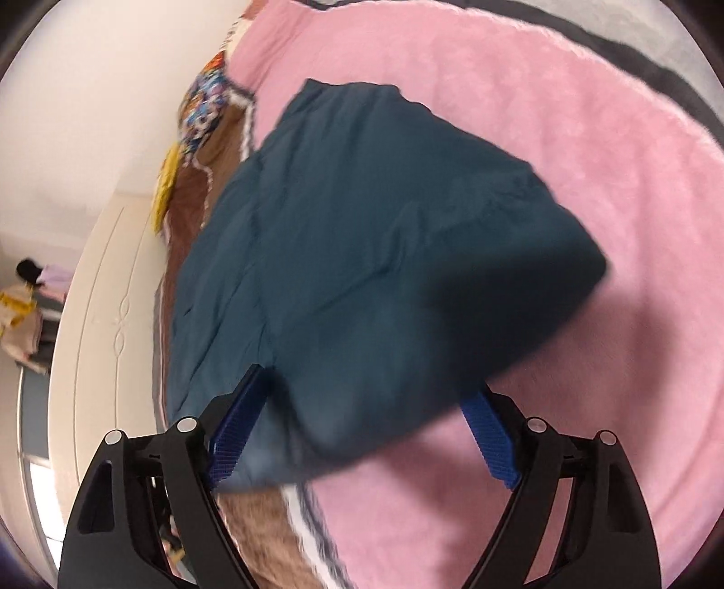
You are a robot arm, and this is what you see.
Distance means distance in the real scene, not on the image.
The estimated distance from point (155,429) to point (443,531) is 1.040 m.
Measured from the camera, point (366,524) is 0.131 m away.
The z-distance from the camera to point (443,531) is 0.098 m.
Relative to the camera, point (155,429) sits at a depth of 0.715 m.
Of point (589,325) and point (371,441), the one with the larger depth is point (371,441).
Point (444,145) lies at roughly 0.123 m from the camera.
